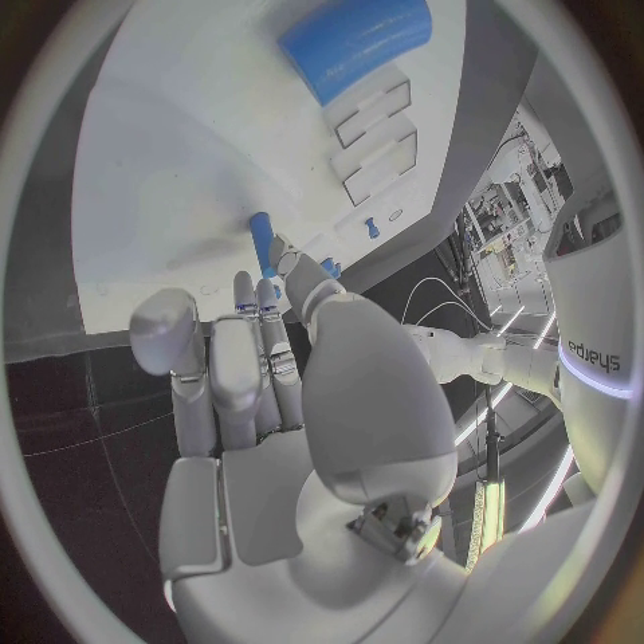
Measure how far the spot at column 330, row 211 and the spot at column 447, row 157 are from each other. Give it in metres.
0.163 m
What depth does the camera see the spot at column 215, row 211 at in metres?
0.112 m
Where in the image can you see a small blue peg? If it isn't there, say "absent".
column 262, row 244
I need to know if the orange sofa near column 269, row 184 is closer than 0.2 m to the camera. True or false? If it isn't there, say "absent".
absent
